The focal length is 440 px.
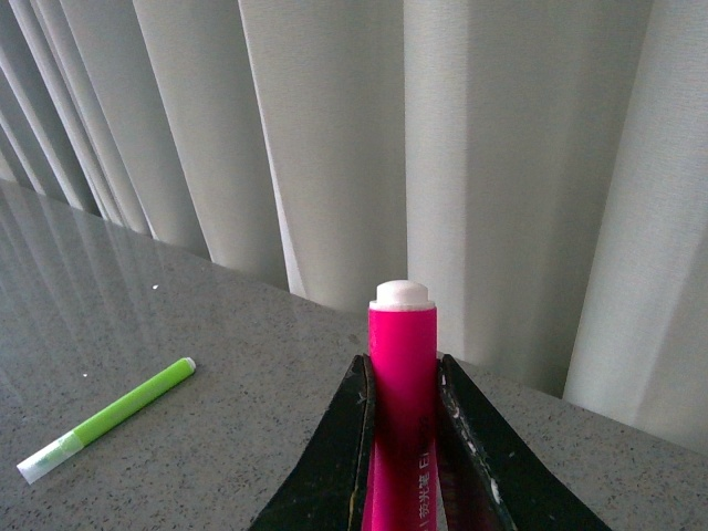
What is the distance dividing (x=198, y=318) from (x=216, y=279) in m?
0.08

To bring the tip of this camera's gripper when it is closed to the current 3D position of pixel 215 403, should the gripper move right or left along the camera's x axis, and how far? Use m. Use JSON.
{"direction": "left", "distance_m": 0.120}

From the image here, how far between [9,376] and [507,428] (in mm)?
491

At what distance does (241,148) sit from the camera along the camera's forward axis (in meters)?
0.44

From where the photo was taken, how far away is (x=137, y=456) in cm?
31.5

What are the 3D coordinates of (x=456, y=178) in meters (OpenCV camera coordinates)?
(0.066, -0.059, 0.283)

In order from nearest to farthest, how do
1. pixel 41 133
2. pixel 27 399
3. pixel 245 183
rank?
pixel 27 399, pixel 245 183, pixel 41 133

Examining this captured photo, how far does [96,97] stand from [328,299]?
37.9 cm

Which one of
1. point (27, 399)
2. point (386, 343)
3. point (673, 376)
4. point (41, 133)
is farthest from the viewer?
point (41, 133)

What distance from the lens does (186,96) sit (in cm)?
42.6

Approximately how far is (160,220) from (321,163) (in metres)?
0.32

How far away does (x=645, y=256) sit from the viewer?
0.767ft

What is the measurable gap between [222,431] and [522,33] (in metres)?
0.33

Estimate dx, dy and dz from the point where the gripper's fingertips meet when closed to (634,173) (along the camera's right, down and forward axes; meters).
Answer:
(0.137, -0.073, 0.126)

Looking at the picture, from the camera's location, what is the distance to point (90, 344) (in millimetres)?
439

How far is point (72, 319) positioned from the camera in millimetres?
484

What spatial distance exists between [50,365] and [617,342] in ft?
1.57

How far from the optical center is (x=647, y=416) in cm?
28.9

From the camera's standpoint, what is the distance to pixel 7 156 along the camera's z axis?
89.1 cm

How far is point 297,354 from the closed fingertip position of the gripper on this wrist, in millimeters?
311

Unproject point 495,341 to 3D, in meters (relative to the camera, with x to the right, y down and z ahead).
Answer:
(0.119, 0.059, 0.371)

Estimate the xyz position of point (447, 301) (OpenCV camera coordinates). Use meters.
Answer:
(0.072, 0.024, 0.339)

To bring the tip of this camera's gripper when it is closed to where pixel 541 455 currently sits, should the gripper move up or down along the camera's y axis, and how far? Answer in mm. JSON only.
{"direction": "down", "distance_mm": 99}

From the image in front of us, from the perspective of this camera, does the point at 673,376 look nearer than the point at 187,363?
Yes

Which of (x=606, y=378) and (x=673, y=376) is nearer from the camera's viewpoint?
(x=673, y=376)

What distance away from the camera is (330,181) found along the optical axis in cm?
38.7

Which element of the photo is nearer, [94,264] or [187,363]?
[187,363]
